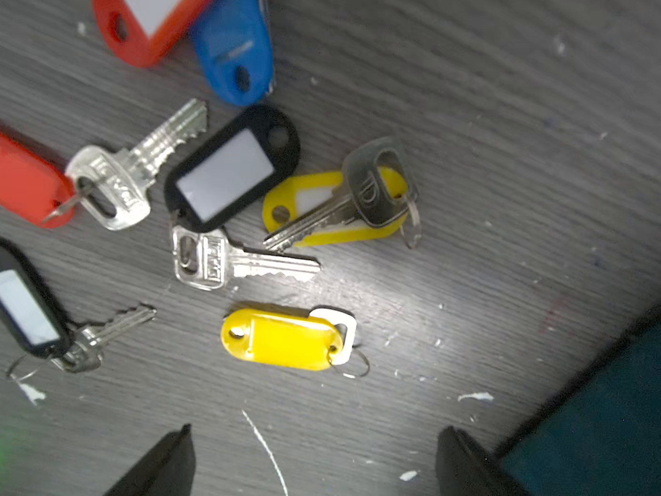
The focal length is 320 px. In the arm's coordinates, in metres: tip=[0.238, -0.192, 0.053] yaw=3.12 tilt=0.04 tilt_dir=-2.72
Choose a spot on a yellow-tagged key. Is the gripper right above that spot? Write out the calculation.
Yellow-tagged key: pixel (289, 341)
Going straight down, the gripper lands at: (304, 360)
Gap right in the image ≈ -0.006 m
Gap up in the image ≈ 0.009 m
Image right, in the arm's axes = (cos(yaw), sin(yaw)) = (cos(3.12), sin(3.12)) = (-1.000, 0.022)
Image up, in the arm's axes = (-sin(yaw), cos(yaw)) = (-0.022, -1.000)
Move = gap right * image right + gap up * image up = -0.006 * (-1.000, 0.022) + 0.009 * (-0.022, -1.000) = (0.006, -0.009) m
Goal = tip + move = (0.238, -0.192) + (0.006, -0.009) = (0.244, -0.201) m
Length of the move = sqrt(0.006^2 + (-0.009)^2) = 0.011 m
Lined up (within 0.02 m)? 0.011 < 0.02, so yes
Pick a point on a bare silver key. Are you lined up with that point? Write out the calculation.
Bare silver key: pixel (210, 260)
Going straight down, the gripper lands at: (304, 360)
Gap right in the image ≈ -0.033 m
Gap up in the image ≈ 0.041 m
Image right, in the arm's axes = (cos(yaw), sin(yaw)) = (cos(3.12), sin(3.12)) = (-1.000, 0.022)
Image up, in the arm's axes = (-sin(yaw), cos(yaw)) = (-0.022, -1.000)
Move = gap right * image right + gap up * image up = -0.033 * (-1.000, 0.022) + 0.041 * (-0.022, -1.000) = (0.032, -0.042) m
Goal = tip + move = (0.238, -0.192) + (0.032, -0.042) = (0.270, -0.234) m
Length of the move = sqrt(0.032^2 + (-0.042)^2) = 0.053 m
Lined up (within 0.02 m)? 0.053 >= 0.02, so no
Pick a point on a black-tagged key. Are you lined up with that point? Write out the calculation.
Black-tagged key: pixel (248, 157)
Going straight down, the gripper lands at: (304, 360)
Gap right in the image ≈ -0.017 m
Gap up in the image ≈ 0.075 m
Image right, in the arm's axes = (cos(yaw), sin(yaw)) = (cos(3.12), sin(3.12)) = (-1.000, 0.022)
Image up, in the arm's axes = (-sin(yaw), cos(yaw)) = (-0.022, -1.000)
Move = gap right * image right + gap up * image up = -0.017 * (-1.000, 0.022) + 0.075 * (-0.022, -1.000) = (0.015, -0.075) m
Goal = tip + move = (0.238, -0.192) + (0.015, -0.075) = (0.253, -0.267) m
Length of the move = sqrt(0.015^2 + (-0.075)^2) = 0.076 m
Lined up (within 0.02 m)? 0.076 >= 0.02, so no
